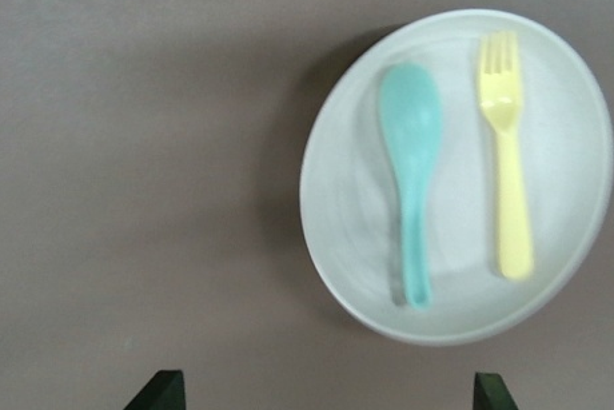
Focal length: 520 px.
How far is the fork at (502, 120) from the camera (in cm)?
32.8
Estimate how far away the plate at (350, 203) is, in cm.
31.5
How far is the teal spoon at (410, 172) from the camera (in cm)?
31.3
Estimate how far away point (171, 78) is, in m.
0.260
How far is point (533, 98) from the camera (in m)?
0.316
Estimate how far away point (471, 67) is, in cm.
30.4
